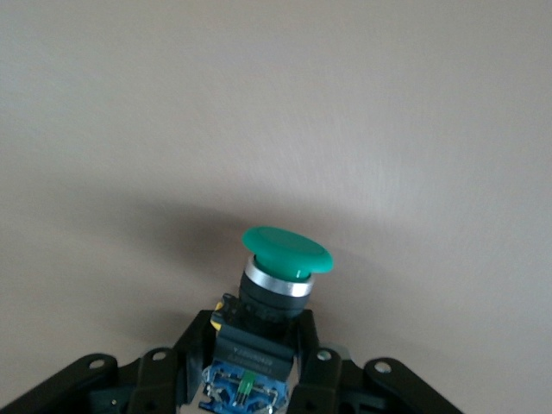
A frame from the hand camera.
Query: What's the span of the green-capped button along its longest direction? Answer in cm.
Result: 3.9 cm.
Query: From where this photo was taken, how far away is the green-capped button? Answer in cm.
Result: 13.7 cm.
